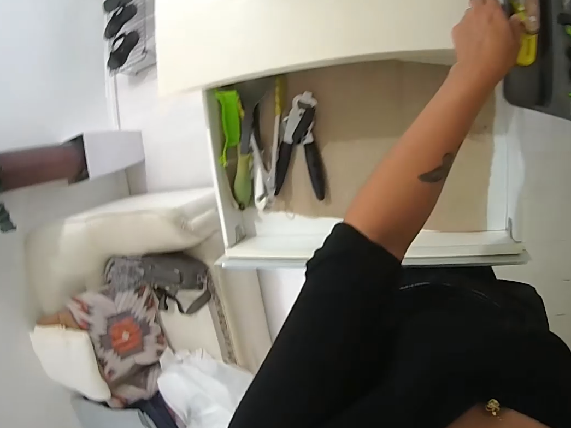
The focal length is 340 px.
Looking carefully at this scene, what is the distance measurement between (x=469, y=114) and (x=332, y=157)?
1.088 ft

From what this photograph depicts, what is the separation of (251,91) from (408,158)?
1.222 feet

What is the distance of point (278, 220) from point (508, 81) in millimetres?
500

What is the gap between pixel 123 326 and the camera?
115.1 cm

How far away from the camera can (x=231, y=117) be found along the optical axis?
0.63 metres

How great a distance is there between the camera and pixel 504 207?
510mm

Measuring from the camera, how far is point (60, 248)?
1099 millimetres

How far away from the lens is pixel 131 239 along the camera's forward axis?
41.55 inches

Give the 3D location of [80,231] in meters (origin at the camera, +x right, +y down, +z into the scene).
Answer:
(-0.783, 0.059, 1.102)

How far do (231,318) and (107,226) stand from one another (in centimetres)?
56.5

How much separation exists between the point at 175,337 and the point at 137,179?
2.804ft

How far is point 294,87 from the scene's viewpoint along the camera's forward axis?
1.900 ft

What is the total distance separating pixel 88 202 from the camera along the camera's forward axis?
4.812ft

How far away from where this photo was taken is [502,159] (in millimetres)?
491

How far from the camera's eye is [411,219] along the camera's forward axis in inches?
11.72

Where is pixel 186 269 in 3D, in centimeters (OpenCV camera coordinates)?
(-33.2, 18.0, 107.8)

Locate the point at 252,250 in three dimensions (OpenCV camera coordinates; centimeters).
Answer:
(-6.7, 7.3, 67.3)
